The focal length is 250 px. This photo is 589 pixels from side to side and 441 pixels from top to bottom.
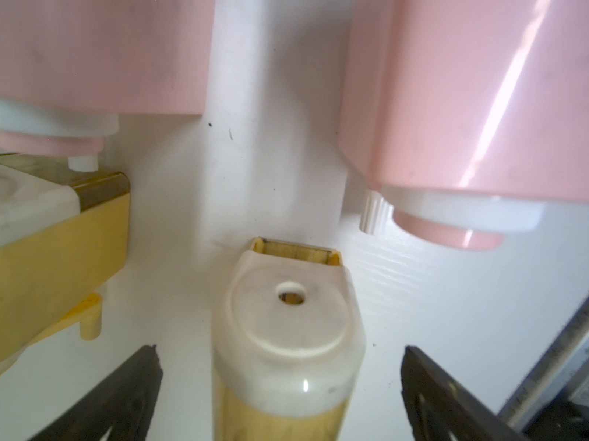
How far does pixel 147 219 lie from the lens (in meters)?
0.138

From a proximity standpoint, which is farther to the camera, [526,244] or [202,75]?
[526,244]

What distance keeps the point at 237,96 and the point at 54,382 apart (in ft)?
0.863

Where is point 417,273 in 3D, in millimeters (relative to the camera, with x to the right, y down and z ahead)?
(66, 27, 137)

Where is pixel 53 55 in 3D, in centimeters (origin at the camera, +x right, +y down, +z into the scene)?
(-4.9, -3.2, 4.7)

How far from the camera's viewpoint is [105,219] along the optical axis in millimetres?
118

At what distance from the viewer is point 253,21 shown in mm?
103

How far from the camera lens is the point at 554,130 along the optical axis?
43 millimetres

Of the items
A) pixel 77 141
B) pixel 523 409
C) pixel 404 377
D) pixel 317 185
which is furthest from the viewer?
pixel 523 409

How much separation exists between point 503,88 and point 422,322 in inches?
5.38

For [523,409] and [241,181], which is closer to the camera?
[241,181]

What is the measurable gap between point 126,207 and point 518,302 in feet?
0.720

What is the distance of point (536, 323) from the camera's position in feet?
0.472

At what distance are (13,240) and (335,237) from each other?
12.9cm

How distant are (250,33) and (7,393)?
338 millimetres

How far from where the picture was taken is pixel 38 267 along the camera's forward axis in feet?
0.293

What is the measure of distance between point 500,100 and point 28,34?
8.6 centimetres

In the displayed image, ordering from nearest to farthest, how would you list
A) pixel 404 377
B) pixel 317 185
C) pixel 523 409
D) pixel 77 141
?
pixel 77 141
pixel 404 377
pixel 317 185
pixel 523 409

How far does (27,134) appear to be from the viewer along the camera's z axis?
2.26 inches

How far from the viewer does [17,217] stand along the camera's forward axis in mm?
78

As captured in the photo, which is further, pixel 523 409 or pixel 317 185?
pixel 523 409

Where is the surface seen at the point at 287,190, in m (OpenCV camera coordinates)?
(-0.004, -0.014, 0.127)

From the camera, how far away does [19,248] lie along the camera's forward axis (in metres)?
0.080
